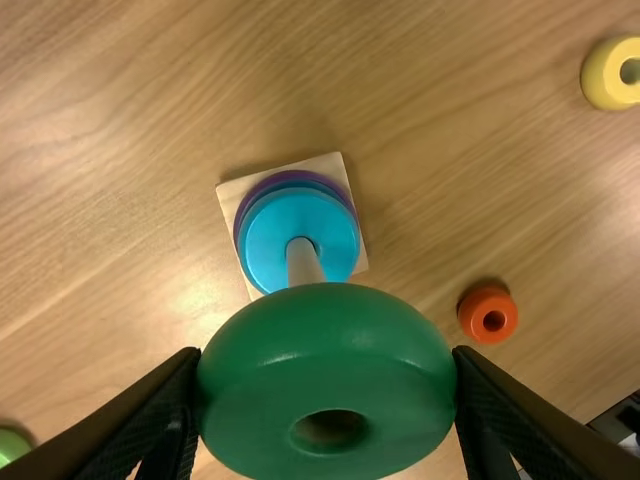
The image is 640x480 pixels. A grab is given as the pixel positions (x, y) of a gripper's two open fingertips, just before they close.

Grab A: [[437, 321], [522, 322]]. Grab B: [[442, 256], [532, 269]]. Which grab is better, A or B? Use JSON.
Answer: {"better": "A", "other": "misses"}

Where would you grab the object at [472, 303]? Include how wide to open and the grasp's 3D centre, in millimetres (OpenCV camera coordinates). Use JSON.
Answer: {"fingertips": [[456, 343], [507, 277]], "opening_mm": 65, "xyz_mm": [123, 57, 303]}

